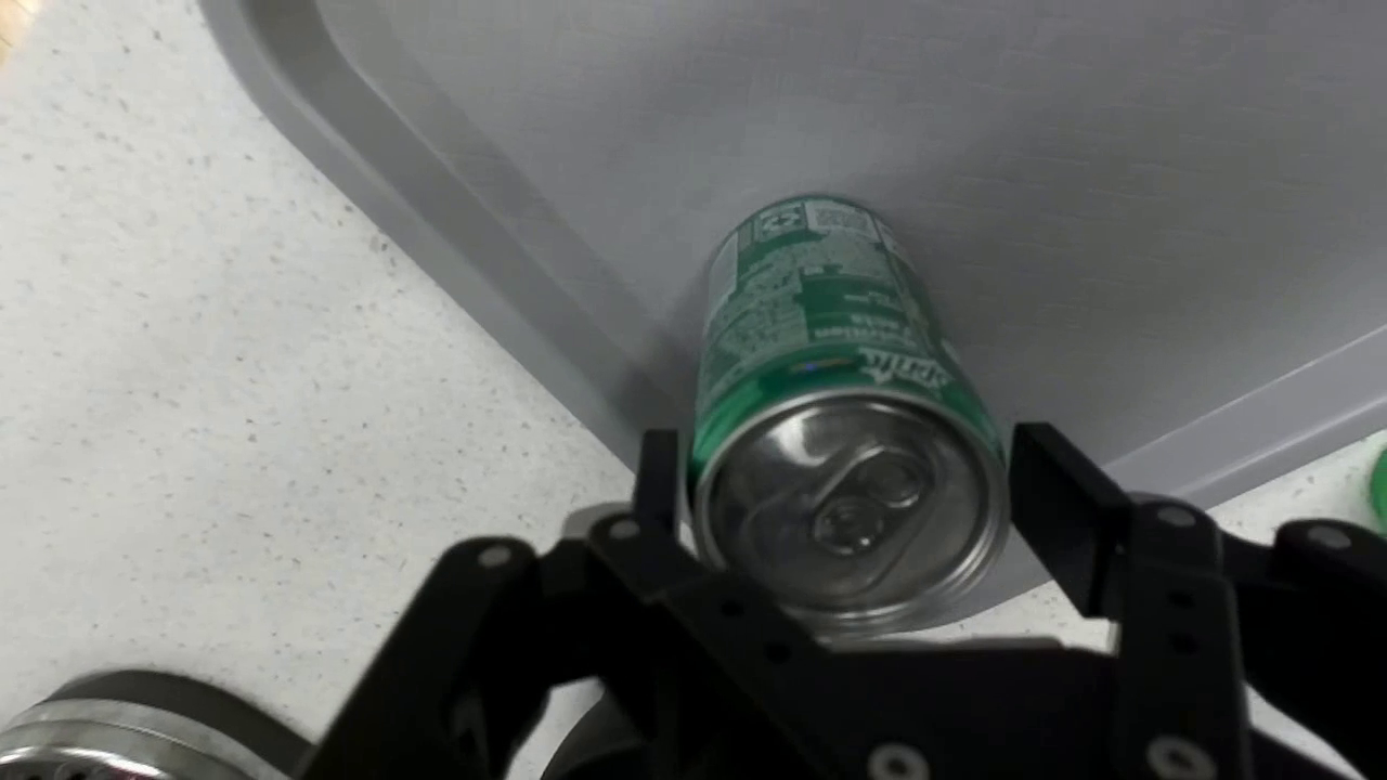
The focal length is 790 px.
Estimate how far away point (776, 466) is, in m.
0.14
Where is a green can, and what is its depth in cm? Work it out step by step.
Position in the image: (839, 373)
Edges: (695, 416), (990, 416)
Apparent size = 990 − 695 = 295 px
Actual size ≈ 5.2 cm
Distance from the camera = focal length × actual size / apparent size = 790 × 5.2 / 295 = 13.9 cm
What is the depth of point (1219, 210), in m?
0.21
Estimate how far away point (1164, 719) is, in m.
0.07
